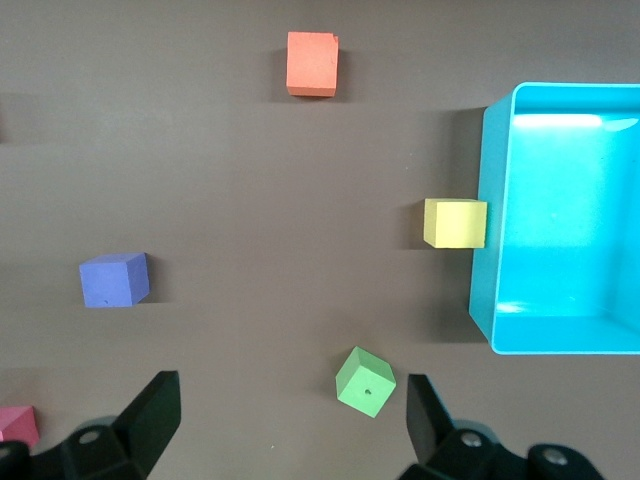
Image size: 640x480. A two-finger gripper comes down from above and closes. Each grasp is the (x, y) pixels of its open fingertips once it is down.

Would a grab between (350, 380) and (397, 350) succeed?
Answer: No

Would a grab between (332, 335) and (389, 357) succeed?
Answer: No

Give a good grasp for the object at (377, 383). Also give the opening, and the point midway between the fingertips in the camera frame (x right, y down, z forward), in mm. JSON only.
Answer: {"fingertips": [[341, 363], [396, 381]], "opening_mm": 86, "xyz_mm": [68, 190, 559]}

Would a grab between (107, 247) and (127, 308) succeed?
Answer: Yes

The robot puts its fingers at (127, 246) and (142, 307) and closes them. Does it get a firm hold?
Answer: Yes

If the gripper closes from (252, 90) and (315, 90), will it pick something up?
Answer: No

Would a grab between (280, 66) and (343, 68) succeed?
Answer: Yes

